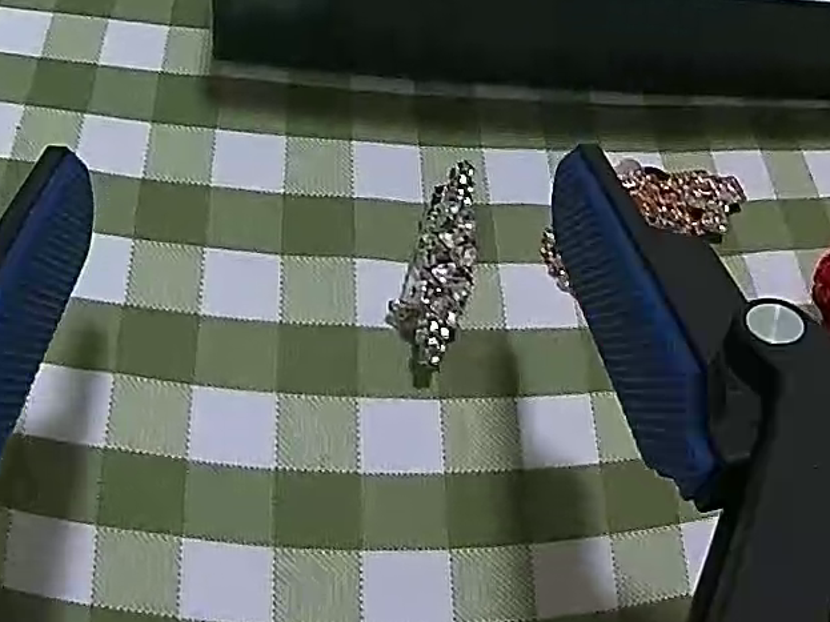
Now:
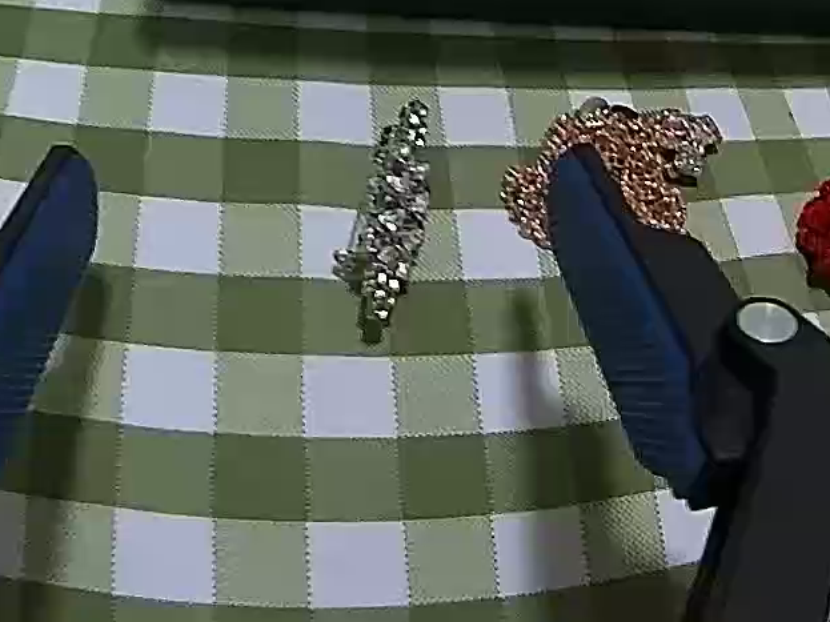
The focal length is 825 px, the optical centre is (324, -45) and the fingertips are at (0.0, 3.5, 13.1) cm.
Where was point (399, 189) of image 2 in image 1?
[449, 245]
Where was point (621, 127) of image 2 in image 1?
[653, 187]
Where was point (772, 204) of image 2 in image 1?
[791, 259]
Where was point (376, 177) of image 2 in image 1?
[428, 234]
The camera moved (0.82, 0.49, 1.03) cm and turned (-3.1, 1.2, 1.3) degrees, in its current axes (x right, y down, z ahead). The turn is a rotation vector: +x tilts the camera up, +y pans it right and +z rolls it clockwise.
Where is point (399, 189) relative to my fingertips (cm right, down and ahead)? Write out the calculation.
In image 1: (449, 245)
Lens distortion: too large to triangulate
Depth by eye ≈ 14.1 cm
Right of the camera = (x − centre x) × depth ÷ focal length = (399 − 324) × 14.1 ÷ 825 = 1.3 cm
Down from the camera = (y − centre y) × depth ÷ focal length = (189 − (-45)) × 14.1 ÷ 825 = 4.0 cm
From the fingertips = (right, down, depth) − fingertips = (1.3, 4.0, 14.1) − (0.0, 3.5, 13.1) = (1.3, 0.5, 1.0) cm
Between the fingers? maybe
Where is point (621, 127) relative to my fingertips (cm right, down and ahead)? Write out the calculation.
In image 1: (653, 187)
Lens distortion: too large to triangulate
Depth by eye ≈ 15.8 cm
Right of the camera ≈ 6.1 cm
Down from the camera ≈ 3.5 cm
From the fingertips = (right, down, depth) − fingertips = (6.1, 3.5, 15.8) − (0.0, 3.5, 13.1) = (6.1, 0.0, 2.7) cm
Between the fingers? no
